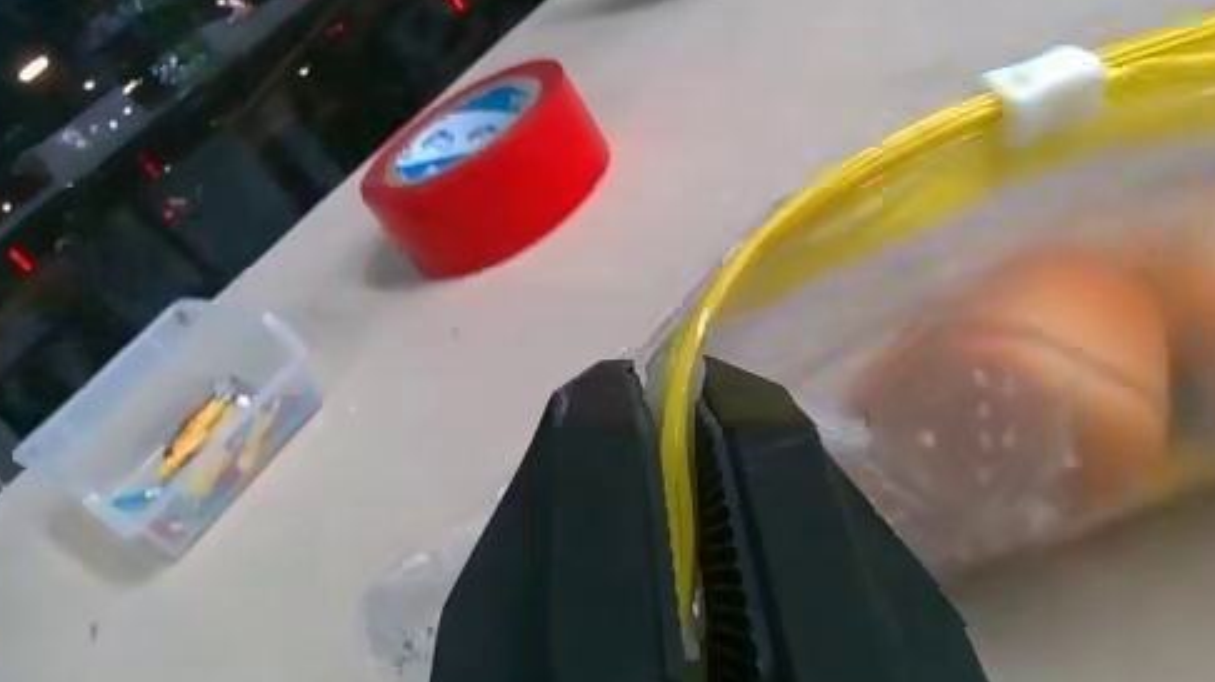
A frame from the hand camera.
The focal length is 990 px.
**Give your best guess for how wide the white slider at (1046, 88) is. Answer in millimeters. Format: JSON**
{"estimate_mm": 13}

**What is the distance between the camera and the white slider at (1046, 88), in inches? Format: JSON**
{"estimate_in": 4.6}

